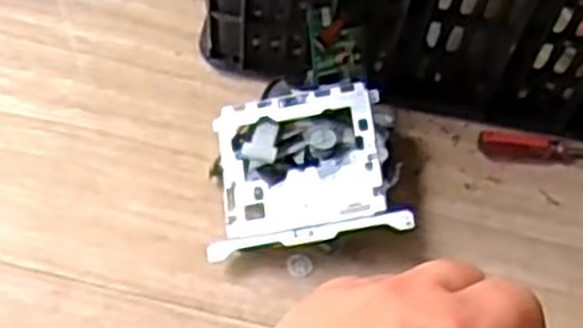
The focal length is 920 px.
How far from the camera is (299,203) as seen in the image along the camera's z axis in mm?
792

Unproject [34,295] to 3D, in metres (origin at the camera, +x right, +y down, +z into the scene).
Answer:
(-0.220, 0.112, 0.788)

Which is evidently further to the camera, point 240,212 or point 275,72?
point 275,72

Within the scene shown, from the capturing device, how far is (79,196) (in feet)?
2.740

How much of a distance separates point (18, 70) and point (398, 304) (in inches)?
27.45

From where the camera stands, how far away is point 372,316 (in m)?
0.280

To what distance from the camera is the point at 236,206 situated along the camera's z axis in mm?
802

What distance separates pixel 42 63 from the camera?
90.2 centimetres

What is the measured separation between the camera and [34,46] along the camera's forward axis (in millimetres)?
911

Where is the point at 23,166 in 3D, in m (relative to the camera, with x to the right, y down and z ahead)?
(-0.247, 0.002, 0.850)

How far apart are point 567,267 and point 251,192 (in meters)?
0.296

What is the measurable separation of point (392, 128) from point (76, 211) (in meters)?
0.298

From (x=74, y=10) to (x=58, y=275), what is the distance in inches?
11.30

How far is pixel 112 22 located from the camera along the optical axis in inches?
36.67

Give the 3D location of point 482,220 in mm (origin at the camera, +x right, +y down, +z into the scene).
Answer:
(175, 52, 843)

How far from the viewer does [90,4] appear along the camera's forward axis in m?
0.940

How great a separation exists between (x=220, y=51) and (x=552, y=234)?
35.7 cm

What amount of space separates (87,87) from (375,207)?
31.3 cm

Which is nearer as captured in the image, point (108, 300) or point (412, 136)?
point (108, 300)

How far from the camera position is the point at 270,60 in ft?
2.878

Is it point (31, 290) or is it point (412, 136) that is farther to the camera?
point (412, 136)
